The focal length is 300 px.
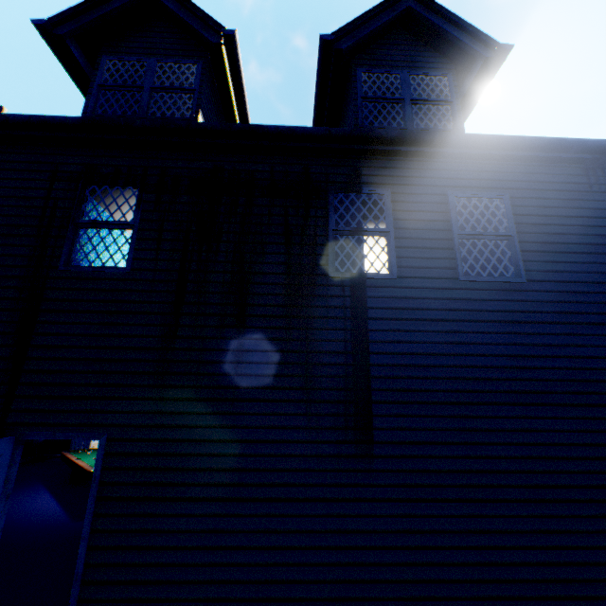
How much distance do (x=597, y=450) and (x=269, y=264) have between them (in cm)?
518

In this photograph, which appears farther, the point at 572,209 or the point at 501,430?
the point at 572,209

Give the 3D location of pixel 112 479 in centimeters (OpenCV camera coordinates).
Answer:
(-236, 219, 375)

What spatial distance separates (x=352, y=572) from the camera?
358 cm

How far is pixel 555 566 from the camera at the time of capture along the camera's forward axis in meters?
3.67

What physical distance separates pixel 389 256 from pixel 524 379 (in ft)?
8.45

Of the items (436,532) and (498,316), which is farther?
(498,316)

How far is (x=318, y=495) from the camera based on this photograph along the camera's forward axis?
379cm

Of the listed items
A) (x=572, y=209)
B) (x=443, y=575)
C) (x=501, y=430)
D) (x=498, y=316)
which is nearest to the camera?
(x=443, y=575)

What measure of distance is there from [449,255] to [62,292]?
5830 mm

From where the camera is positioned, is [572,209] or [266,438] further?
[572,209]

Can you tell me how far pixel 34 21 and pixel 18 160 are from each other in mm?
2526

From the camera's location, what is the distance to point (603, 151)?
505cm

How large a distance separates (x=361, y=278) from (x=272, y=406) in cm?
226

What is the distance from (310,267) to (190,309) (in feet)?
6.11

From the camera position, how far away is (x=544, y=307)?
4.60m

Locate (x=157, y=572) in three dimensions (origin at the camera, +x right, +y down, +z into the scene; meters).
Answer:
(-1.68, 3.12, 3.51)

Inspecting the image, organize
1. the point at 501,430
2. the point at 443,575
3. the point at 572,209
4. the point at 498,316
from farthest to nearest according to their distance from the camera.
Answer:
1. the point at 572,209
2. the point at 498,316
3. the point at 501,430
4. the point at 443,575

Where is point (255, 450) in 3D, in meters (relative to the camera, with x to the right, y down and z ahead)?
(-0.62, 1.90, 3.90)

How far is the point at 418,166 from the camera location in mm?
5238

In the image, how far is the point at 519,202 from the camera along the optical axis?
16.8 ft

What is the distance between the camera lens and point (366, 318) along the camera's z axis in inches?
175

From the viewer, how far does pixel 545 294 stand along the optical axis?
4.66 metres
